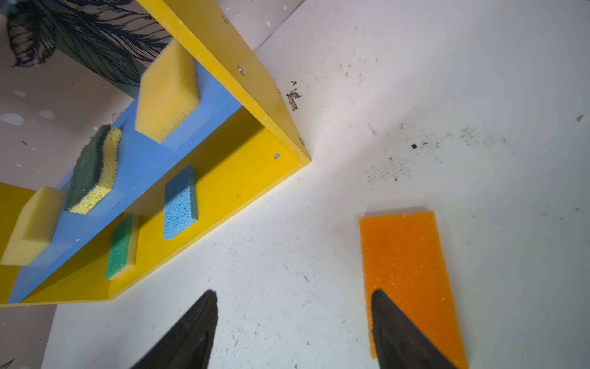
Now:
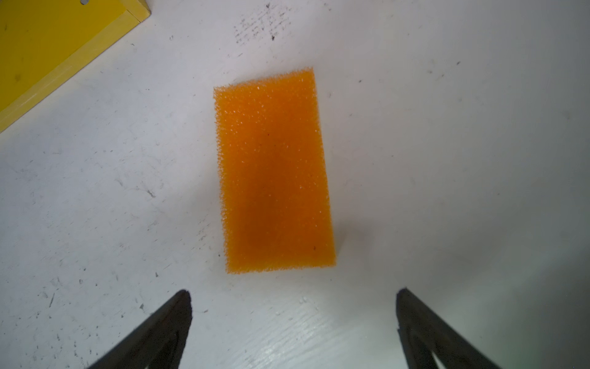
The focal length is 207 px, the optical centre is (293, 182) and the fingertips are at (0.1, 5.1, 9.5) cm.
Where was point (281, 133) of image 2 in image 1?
[411, 255]
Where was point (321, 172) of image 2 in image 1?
[448, 291]
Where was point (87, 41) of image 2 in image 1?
[276, 178]
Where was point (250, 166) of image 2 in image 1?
[388, 276]
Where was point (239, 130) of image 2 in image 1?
[377, 248]
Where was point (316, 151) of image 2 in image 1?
[442, 273]
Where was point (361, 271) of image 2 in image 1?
out of view
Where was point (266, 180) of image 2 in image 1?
[401, 289]
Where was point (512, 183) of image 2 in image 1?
out of view
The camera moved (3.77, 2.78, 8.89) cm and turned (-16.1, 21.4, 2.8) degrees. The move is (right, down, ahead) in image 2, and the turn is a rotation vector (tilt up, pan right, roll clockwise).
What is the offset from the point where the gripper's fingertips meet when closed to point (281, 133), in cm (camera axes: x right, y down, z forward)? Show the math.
In image 1: (411, 255)
Lens distortion: small, but non-square pixels can throw off triangulation
Depth ≈ 13.1 cm
Right of the camera ≈ -0.7 cm
Down from the camera ≈ -2.9 cm
Offset = (right, down, depth) − fingertips = (-0.7, -2.9, 13.1) − (0.1, 5.1, 9.5) = (-0.8, -8.0, 3.6) cm
Between the fingers? no
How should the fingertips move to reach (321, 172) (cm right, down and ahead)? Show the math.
In image 1: (448, 291)
Lens distortion: small, but non-square pixels can throw off triangulation
Depth ≈ 12.5 cm
Right of the camera = (x − centre x) × depth / focal length = (321 − 293) × 12.5 / 207 = 1.7 cm
Down from the camera = (y − centre y) × depth / focal length = (172 − 182) × 12.5 / 207 = -0.6 cm
Offset = (right, down, depth) − fingertips = (1.7, -0.6, 12.5) − (0.1, 5.1, 9.5) = (1.6, -5.7, 3.0) cm
Between the fingers? no
